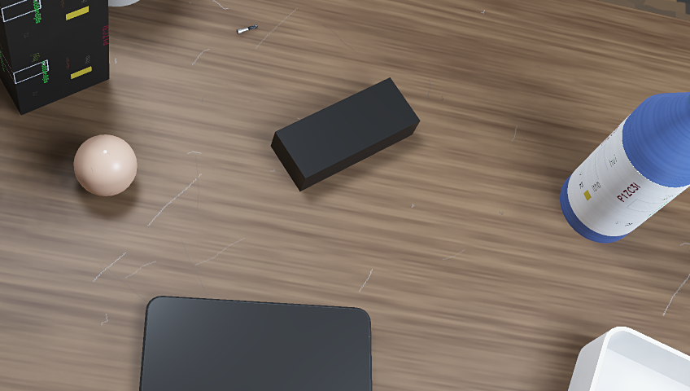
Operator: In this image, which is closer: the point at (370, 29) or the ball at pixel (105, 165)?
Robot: The ball at pixel (105, 165)
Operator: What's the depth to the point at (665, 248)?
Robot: About 769 mm
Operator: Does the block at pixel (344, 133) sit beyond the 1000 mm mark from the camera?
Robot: Nope
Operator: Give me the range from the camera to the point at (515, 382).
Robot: About 697 mm
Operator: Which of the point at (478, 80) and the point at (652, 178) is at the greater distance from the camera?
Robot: The point at (478, 80)
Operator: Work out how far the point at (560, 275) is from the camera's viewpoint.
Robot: About 739 mm
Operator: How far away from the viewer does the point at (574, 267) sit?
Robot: About 745 mm
